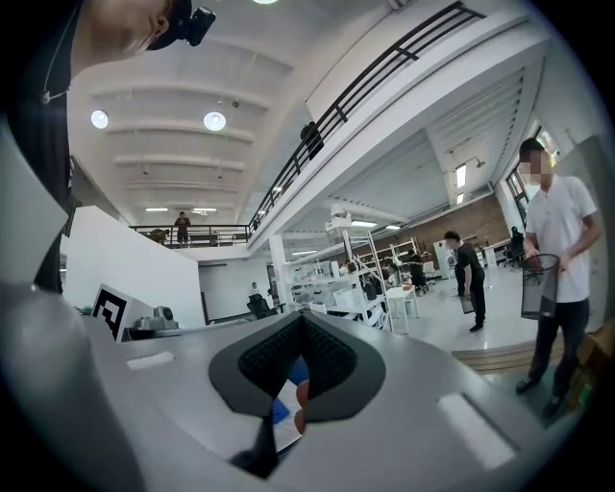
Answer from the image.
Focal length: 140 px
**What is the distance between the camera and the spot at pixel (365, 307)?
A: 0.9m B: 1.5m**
B

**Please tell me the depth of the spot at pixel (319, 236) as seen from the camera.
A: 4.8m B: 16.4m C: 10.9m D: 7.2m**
A

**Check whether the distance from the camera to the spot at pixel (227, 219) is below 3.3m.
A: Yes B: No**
B

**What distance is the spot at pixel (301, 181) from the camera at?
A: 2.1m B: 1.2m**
A

